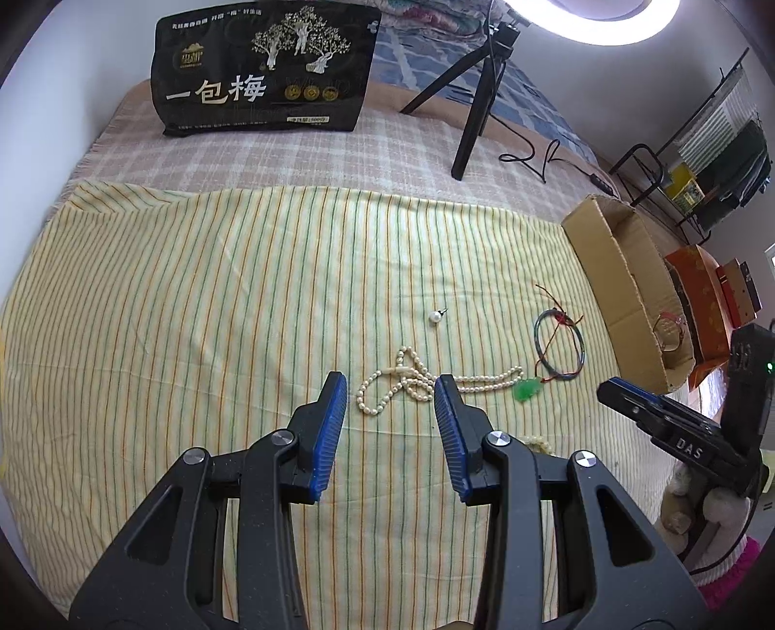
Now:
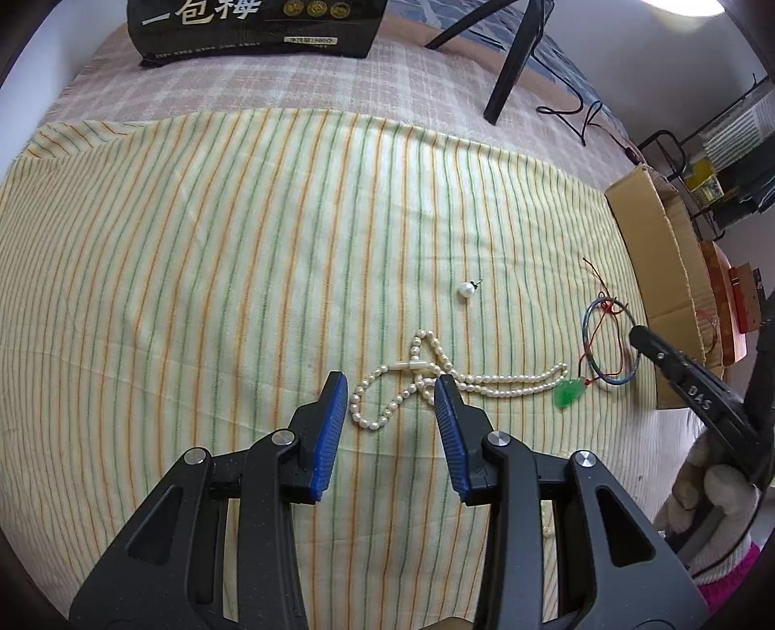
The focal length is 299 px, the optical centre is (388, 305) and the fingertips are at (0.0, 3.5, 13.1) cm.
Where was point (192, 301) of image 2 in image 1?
[243, 332]
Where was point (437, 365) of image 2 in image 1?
[416, 369]
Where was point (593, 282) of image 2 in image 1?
[546, 302]
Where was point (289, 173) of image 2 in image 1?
[304, 239]
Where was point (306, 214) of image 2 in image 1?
[319, 270]
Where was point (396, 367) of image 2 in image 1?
[387, 371]
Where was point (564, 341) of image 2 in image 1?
[519, 349]
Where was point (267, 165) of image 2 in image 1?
[287, 233]
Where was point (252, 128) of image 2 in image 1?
[272, 204]
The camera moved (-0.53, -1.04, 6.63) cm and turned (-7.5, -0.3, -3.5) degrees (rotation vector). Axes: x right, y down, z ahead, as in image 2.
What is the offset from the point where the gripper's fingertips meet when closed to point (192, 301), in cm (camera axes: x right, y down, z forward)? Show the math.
Match in image 1: (243, 332)
Lens distortion: too large to triangulate
Estimated depth ≈ 11.5 cm
Right of the camera ≈ -8.9 cm
Down from the camera ≈ -0.2 cm
From the fingertips = (right, down, depth) - fingertips = (-8.9, -0.2, 11.5) - (0.0, 3.5, 13.1) = (-8.9, -3.7, -1.6) cm
Between the fingers? no
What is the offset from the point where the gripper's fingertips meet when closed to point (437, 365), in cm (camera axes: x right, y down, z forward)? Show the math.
Match in image 1: (416, 369)
Lens distortion: small
Without the rotation = (416, 369) rotated by (7.5, 0.3, 3.5) degrees = (414, 331)
Disparity in y = 331 - 365 = -34 px
Pixels from centre = 331 - 305 = 26 px
Depth = (focal length · move down - pixels from centre · move ahead) / disparity = (299 · (-1.04) - 26 · 6.63) / (-34) = (-310.96 - 172.38) / (-34) = -483.34 / (-34) = 14.2 cm
Right of the camera = (x - centre x) · depth / focal length = (437 - 388) · 14.2 / 299 = 2.3 cm
Down from the camera = (y - centre y) · depth / focal length = (365 - 305) · 14.2 / 299 = 2.8 cm
From the fingertips = (right, down, depth) - fingertips = (2.3, 2.8, 14.2) - (0.0, 3.5, 13.1) = (2.3, -0.7, 1.1) cm
Between the fingers? maybe
